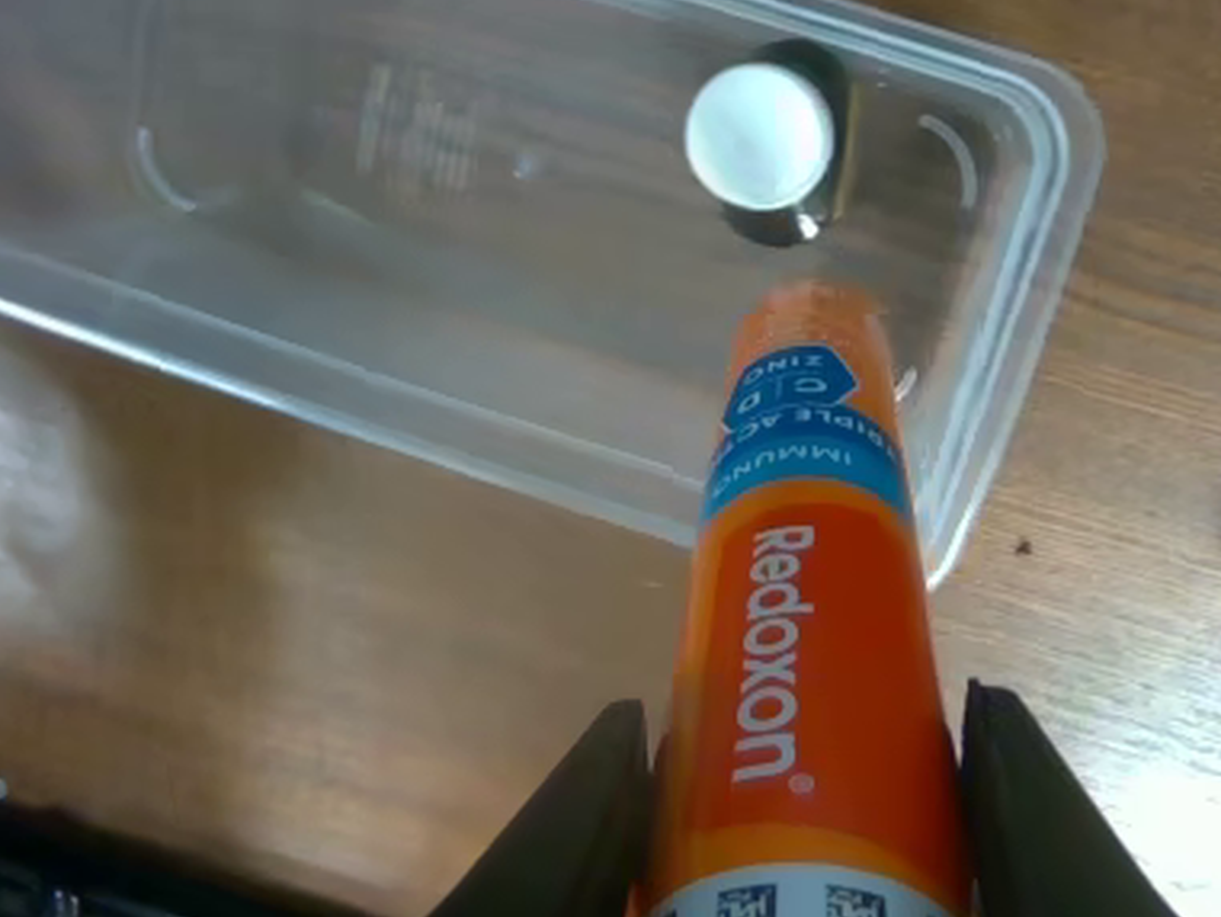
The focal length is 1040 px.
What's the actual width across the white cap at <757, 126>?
roughly 3.1 centimetres

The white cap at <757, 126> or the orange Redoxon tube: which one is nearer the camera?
the orange Redoxon tube

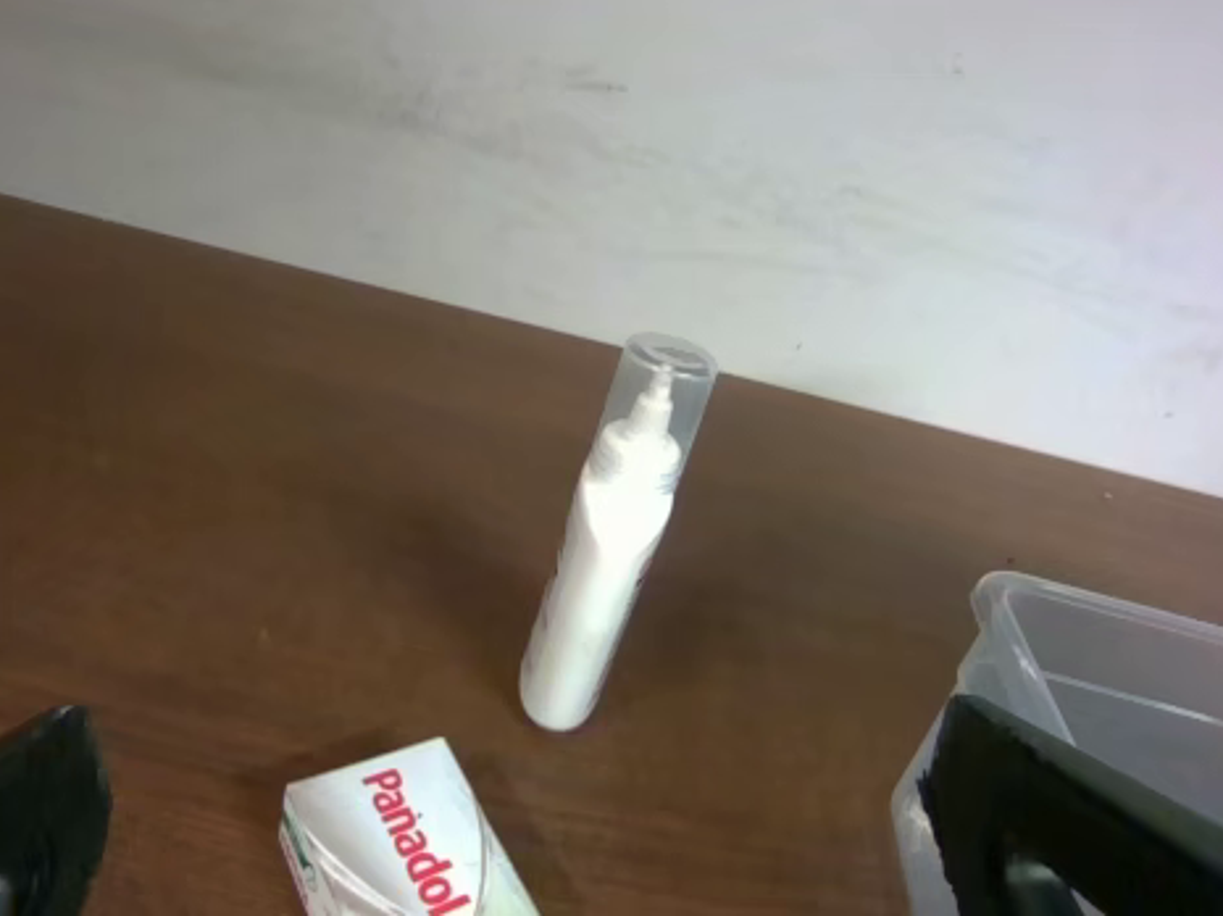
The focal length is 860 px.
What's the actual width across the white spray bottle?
roughly 2.7 centimetres

